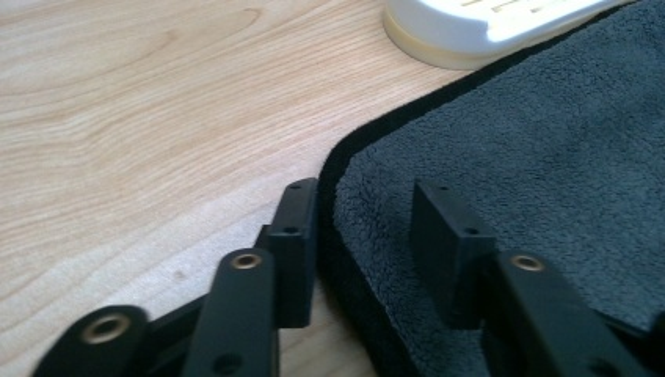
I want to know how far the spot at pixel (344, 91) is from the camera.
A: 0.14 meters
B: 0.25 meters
A: 0.14 meters
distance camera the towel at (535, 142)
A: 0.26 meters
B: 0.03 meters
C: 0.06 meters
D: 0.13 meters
D: 0.13 meters
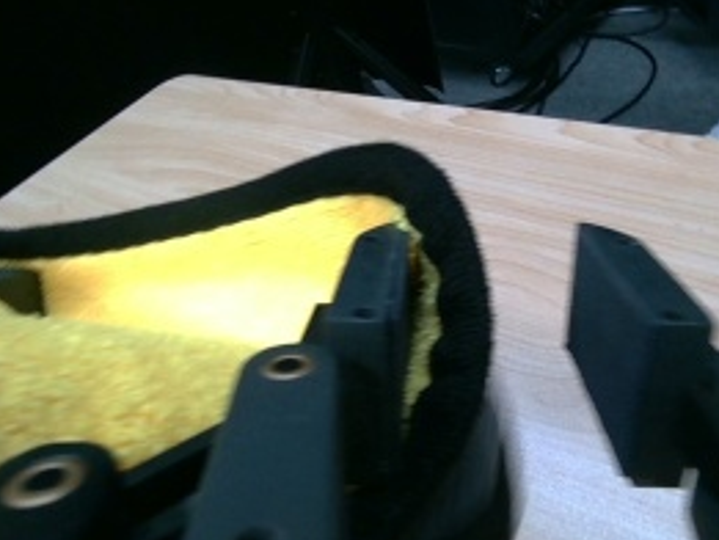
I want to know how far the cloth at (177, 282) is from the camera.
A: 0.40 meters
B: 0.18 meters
B: 0.18 meters
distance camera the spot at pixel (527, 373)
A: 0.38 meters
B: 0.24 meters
B: 0.24 meters
